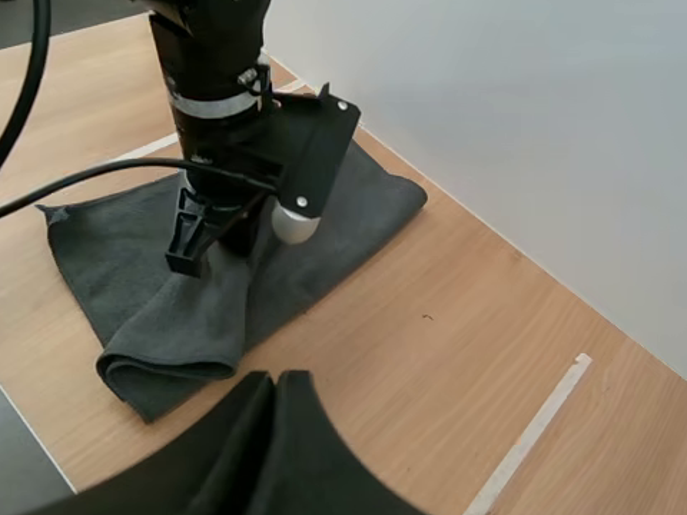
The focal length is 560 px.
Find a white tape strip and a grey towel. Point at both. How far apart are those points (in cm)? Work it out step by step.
White tape strip: pixel (483, 504), depth ≈ 40.8 cm
Grey towel: pixel (176, 332), depth ≈ 42.0 cm
Difference in the image plane ≈ 26.2 cm
Depth difference = 42.0 - 40.8 = 1.2 cm
Total distance = sqrt(difference in the image plane^2 + depth difference^2) = sqrt(26.2^2 + 1.2^2) = 26.2 cm
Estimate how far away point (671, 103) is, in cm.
41.6
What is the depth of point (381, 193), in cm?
58.4
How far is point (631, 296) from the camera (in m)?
0.52
